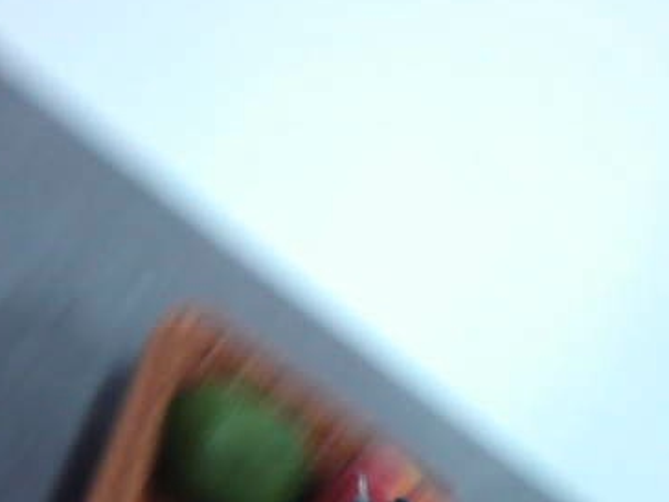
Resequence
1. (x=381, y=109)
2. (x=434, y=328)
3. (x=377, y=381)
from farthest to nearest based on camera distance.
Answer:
1. (x=434, y=328)
2. (x=381, y=109)
3. (x=377, y=381)

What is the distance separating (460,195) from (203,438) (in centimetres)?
43.1

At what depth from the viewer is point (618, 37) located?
68.1 cm

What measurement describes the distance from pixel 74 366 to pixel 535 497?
456 mm

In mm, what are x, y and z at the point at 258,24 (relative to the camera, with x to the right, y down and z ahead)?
(-60, -179, 693)

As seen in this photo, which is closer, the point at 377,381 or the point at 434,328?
the point at 377,381

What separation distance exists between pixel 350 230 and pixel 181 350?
16.04 inches

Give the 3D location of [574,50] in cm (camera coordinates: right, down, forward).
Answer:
(19.5, -16.2, 68.6)

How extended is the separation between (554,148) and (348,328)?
233mm

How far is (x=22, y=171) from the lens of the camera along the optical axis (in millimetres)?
510

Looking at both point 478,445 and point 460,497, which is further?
point 478,445

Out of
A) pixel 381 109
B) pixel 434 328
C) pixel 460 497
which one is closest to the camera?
pixel 460 497

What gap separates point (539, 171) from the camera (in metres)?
0.72

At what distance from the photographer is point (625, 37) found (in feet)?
2.23

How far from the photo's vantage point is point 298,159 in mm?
726

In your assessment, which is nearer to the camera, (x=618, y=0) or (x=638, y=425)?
(x=618, y=0)

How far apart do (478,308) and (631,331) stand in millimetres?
144

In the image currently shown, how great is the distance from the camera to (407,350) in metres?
0.77

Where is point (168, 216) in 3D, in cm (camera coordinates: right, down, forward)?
(-11.9, -2.5, 61.6)

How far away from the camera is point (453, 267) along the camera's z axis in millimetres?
751

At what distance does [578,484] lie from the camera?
795mm

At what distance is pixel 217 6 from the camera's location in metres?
0.69

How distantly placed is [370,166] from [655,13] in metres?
0.26
